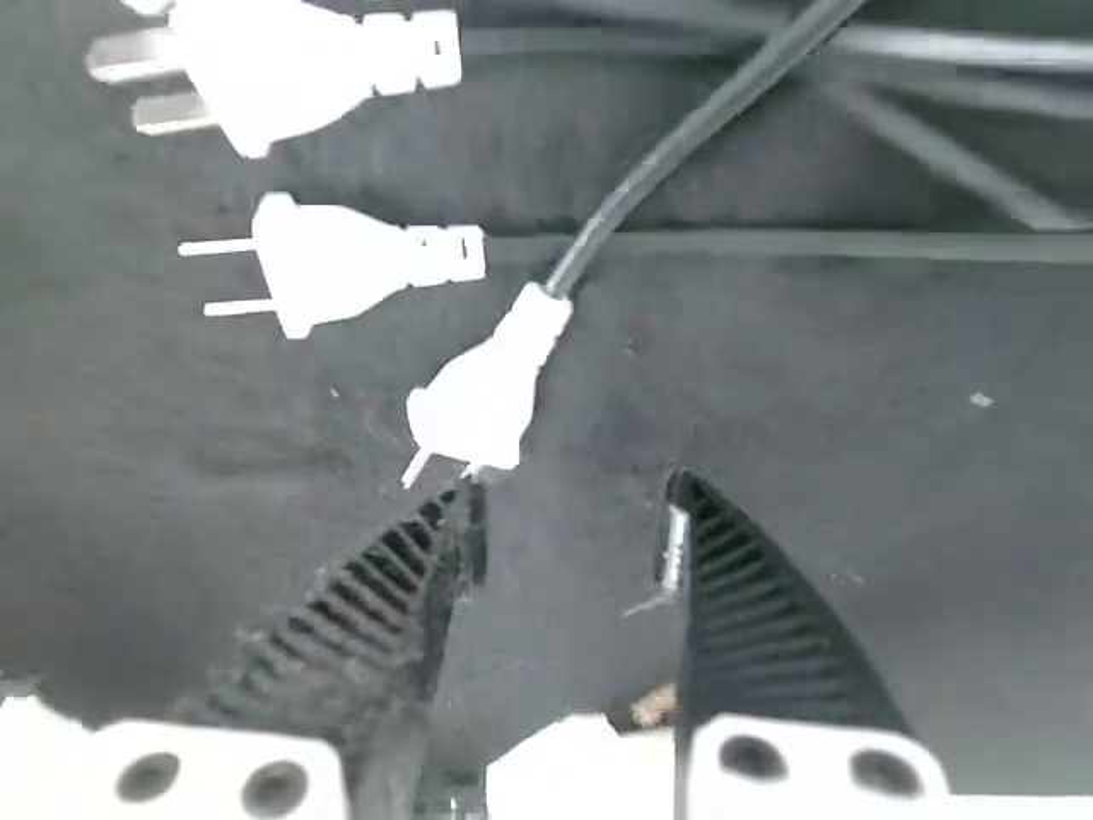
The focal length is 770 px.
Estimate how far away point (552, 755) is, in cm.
26.1
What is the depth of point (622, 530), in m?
0.198
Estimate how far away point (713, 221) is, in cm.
14.5
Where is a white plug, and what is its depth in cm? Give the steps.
Location: (472, 414)
Opposite edges: (440, 374), (533, 407)
Size in pixels = sqrt((533 - 440)^2 + (407 - 374)^2) = 99 px
True size ≈ 2.2 cm
Depth = focal length * true size / size in pixels = 770 * 2.2 / 99 = 17.1 cm
